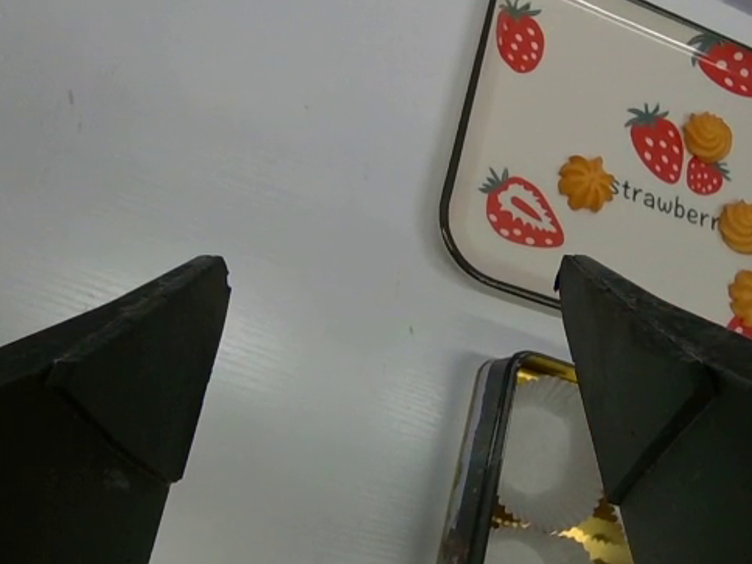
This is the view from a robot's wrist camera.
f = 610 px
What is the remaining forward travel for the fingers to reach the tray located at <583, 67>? Roughly 287 millimeters
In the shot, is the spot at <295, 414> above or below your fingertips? Below
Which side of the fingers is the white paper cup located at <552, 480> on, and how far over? Right: 86 millimeters
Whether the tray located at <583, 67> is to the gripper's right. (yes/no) Yes
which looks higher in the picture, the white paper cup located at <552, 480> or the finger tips The finger tips
